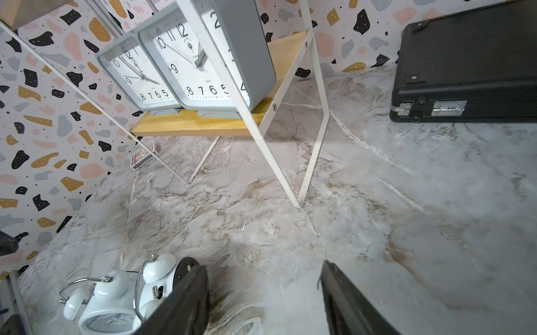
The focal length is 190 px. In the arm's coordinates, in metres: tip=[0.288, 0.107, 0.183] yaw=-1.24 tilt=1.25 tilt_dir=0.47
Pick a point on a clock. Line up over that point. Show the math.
Clock: pixel (124, 59)
Where the gripper would land: (323, 319)
Gap right in the image ≈ -0.189 m
Gap up in the image ≈ 0.259 m
Image right, in the arm's axes = (cos(yaw), sin(yaw)) = (cos(-1.24), sin(-1.24)) = (0.325, -0.946)
Image up, in the arm's axes = (-sin(yaw), cos(yaw)) = (0.946, 0.325)
Move = gap right × image right + gap up × image up = -0.189 × (0.325, -0.946) + 0.259 × (0.946, 0.325) = (0.184, 0.263) m
New position = tip + move = (0.288, 0.107) + (0.184, 0.263) = (0.472, 0.370) m
Length of the move = √(0.184² + 0.263²) = 0.321 m
Lined up already (within 0.02 m)? 0.321 ≥ 0.02, so no
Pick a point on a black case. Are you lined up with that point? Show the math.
Black case: pixel (467, 72)
Where the gripper would land: (323, 319)
Gap right in the image ≈ 0.247 m
Gap up in the image ≈ 0.230 m
Image right, in the arm's axes = (cos(yaw), sin(yaw)) = (cos(-1.24), sin(-1.24)) = (0.325, -0.946)
Image up, in the arm's axes = (-sin(yaw), cos(yaw)) = (0.946, 0.325)
Move = gap right × image right + gap up × image up = 0.247 × (0.325, -0.946) + 0.230 × (0.946, 0.325) = (0.298, -0.159) m
New position = tip + move = (0.288, 0.107) + (0.298, -0.159) = (0.586, -0.052) m
Length of the move = √(0.298² + (-0.159)²) = 0.338 m
Lined up (within 0.02 m)? 0.338 ≥ 0.02, so no
